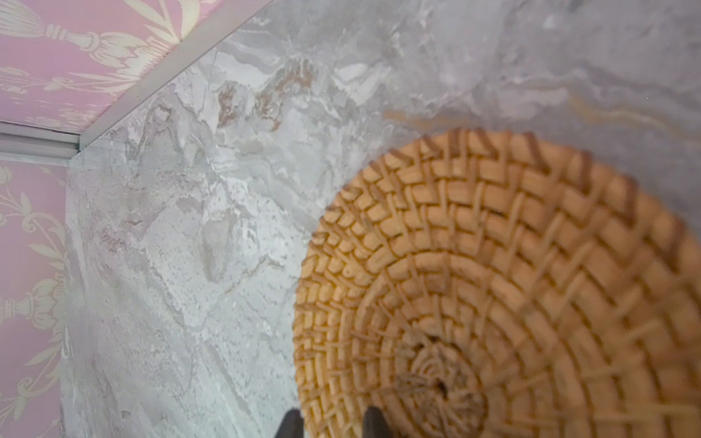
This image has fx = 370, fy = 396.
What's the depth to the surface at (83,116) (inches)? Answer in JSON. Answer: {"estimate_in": 16.7}
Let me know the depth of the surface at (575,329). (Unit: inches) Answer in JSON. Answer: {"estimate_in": 2.7}
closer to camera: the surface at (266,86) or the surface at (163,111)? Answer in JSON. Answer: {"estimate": "surface at (266,86)"}
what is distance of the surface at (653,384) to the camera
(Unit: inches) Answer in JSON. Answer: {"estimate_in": 2.4}
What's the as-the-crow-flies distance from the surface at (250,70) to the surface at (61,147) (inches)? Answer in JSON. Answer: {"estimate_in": 19.2}
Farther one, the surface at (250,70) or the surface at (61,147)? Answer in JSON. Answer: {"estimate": "surface at (61,147)"}
